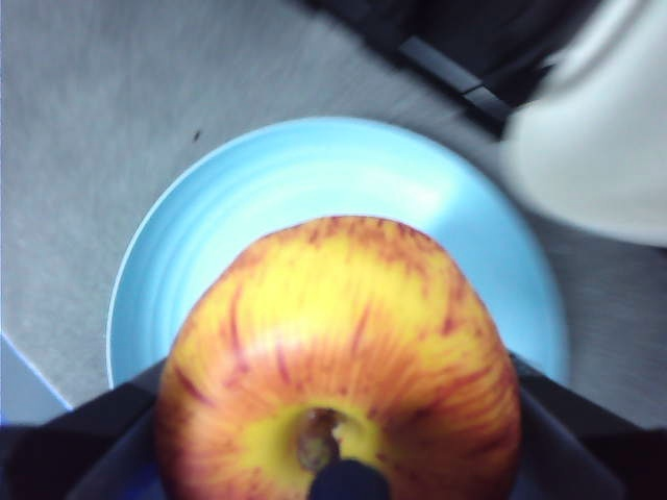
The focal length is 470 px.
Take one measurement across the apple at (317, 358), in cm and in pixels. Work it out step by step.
Real size ≈ 6.3 cm
Endpoints: (168, 358), (509, 358)
Size in the image = 509 − 168 = 341 px
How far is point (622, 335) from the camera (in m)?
0.22
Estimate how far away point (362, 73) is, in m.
0.25
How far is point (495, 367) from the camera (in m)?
0.08
